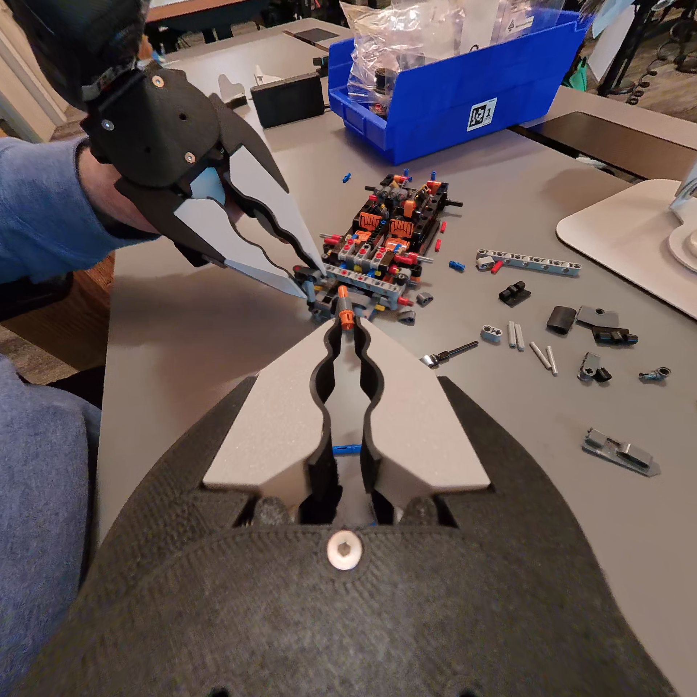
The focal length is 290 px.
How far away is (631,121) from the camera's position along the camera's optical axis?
409mm

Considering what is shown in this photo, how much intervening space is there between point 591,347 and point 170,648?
279 millimetres

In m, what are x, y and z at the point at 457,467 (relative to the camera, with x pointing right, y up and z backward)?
(0.025, -0.027, -0.067)

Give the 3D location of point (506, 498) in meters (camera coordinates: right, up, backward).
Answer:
(0.033, -0.031, -0.061)

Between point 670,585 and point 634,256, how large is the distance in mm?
251

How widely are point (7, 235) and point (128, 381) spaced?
15.4 centimetres

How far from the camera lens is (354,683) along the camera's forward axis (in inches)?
1.46

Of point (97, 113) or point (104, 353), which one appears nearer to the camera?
point (97, 113)

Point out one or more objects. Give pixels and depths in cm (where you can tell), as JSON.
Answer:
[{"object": "lego chassis", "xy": [392, 241], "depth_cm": 28.0}, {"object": "blue bin", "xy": [452, 94], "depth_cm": 36.6}, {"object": "clear plastic bags", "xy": [395, 41]}, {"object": "grey table", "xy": [226, 377], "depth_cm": 24.5}, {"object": "blue sleeve", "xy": [41, 211], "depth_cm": 23.1}]

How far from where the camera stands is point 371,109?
1.548 ft

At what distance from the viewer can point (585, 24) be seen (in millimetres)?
364

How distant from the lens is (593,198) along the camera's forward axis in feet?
1.058

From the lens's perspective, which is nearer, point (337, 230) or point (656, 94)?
point (337, 230)

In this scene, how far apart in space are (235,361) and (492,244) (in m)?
0.276

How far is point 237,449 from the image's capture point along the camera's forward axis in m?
0.071

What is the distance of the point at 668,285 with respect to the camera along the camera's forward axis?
24.0cm

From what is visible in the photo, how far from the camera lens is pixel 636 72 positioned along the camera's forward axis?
93.02 inches

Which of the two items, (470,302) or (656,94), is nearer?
(470,302)
